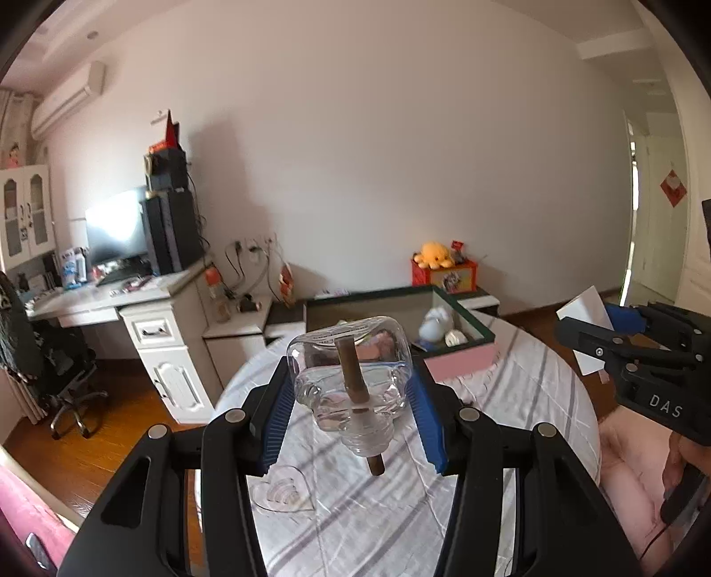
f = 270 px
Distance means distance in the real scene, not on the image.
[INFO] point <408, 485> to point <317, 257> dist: 1302 mm
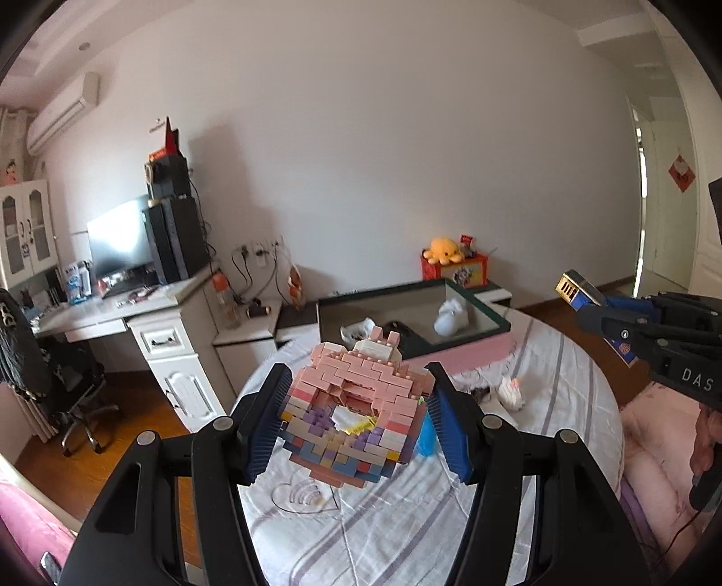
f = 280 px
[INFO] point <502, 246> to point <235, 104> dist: 1760 mm
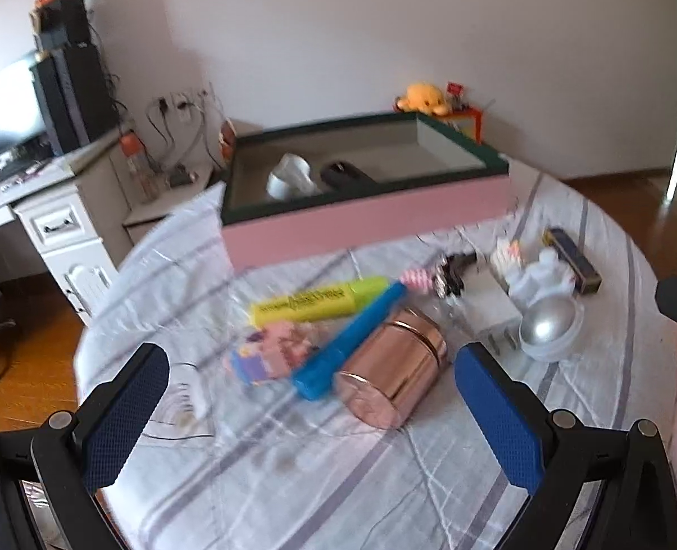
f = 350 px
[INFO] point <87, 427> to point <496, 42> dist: 1746 mm
